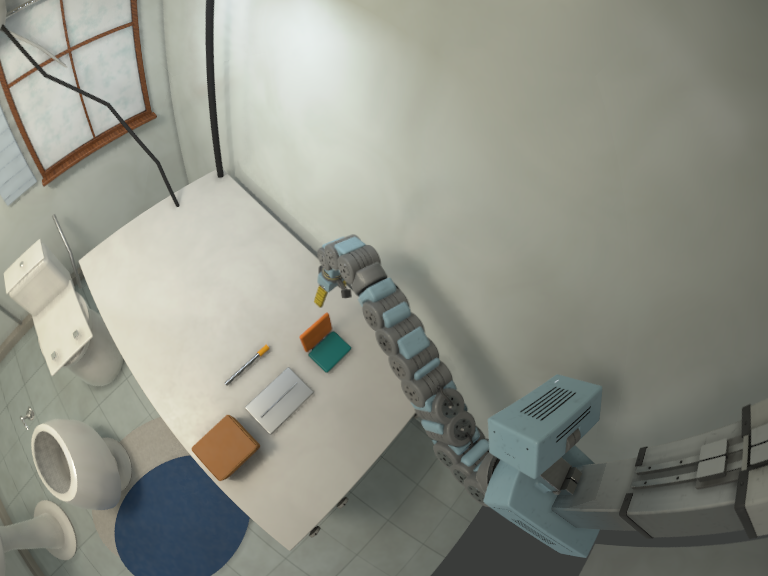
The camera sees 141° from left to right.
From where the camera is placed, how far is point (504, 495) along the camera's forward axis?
467 mm

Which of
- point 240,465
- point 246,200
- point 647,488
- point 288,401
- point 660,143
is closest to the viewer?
point 647,488

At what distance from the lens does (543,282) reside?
28.63 inches

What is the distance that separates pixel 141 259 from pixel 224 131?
2.436 ft

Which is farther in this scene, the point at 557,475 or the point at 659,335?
the point at 659,335

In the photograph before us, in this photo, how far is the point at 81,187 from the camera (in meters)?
1.306

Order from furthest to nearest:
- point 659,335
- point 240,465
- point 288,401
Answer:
point 288,401, point 240,465, point 659,335

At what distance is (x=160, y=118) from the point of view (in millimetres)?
1536

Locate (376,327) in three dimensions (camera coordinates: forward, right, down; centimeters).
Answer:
(72.1, -1.7, 9.1)

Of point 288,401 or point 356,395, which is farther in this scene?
point 356,395

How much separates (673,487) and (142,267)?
170.6 centimetres

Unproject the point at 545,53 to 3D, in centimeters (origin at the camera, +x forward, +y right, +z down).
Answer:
(40.3, 29.4, -42.7)

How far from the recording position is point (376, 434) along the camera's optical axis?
1.025 meters

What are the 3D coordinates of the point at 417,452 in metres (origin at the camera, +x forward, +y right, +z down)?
(1.815, 0.215, 1.057)

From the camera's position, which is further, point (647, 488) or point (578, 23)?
point (578, 23)

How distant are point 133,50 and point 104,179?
0.899 metres

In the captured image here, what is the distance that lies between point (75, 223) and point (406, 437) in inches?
108.43

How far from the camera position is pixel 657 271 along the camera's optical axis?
0.491 m

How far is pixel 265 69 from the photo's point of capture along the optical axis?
0.861 metres

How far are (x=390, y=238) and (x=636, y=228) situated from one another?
727 millimetres

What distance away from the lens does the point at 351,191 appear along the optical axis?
996 mm

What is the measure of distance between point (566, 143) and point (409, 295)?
2.511ft

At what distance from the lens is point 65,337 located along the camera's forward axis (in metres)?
1.066
